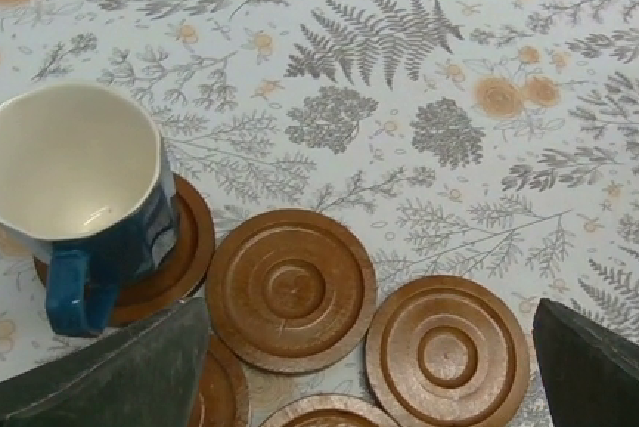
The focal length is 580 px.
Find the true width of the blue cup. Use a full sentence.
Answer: The real width of the blue cup is roughly 7.3 cm.
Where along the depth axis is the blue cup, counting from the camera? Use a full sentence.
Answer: The blue cup has a depth from the camera of 30.5 cm.
